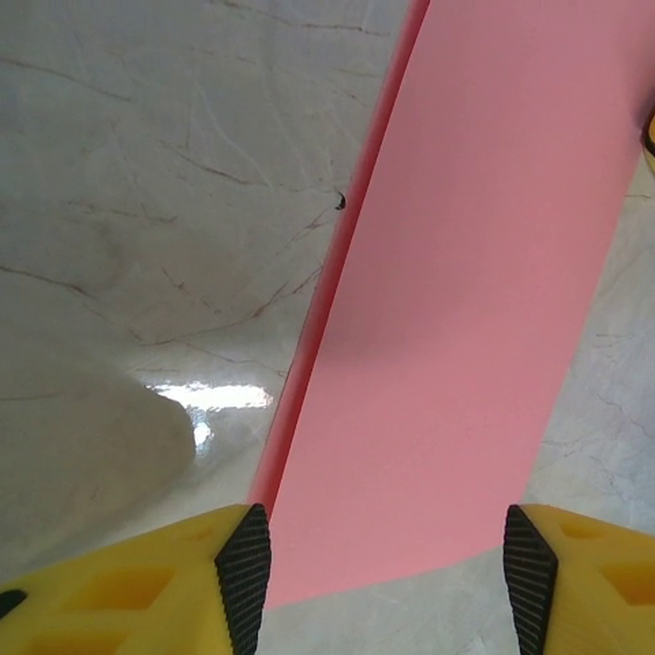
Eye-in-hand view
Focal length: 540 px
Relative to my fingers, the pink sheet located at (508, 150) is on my right.
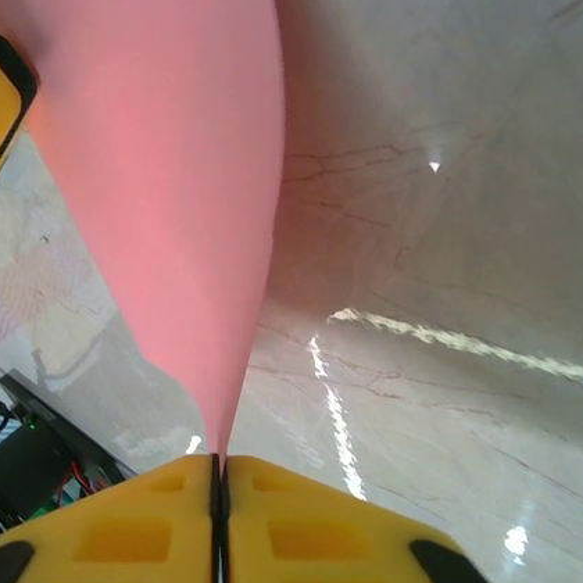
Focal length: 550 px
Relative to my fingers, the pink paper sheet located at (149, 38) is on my left.
